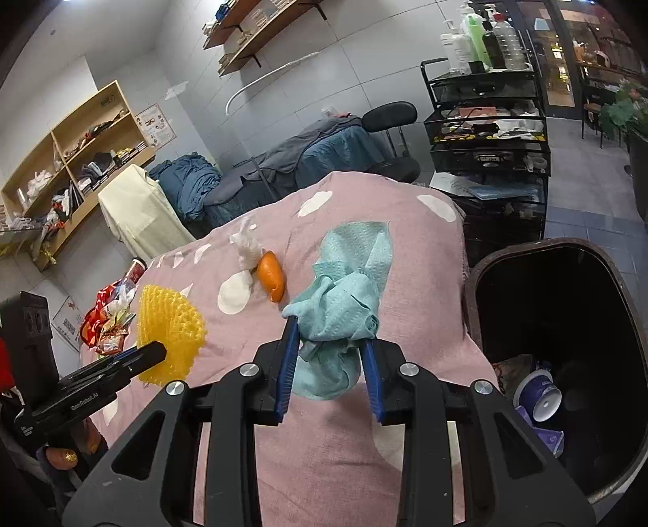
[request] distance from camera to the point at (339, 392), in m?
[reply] 0.109 meters.
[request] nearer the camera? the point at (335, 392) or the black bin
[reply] The point at (335, 392).
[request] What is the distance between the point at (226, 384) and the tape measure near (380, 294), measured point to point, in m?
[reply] I can't spot any tape measure.
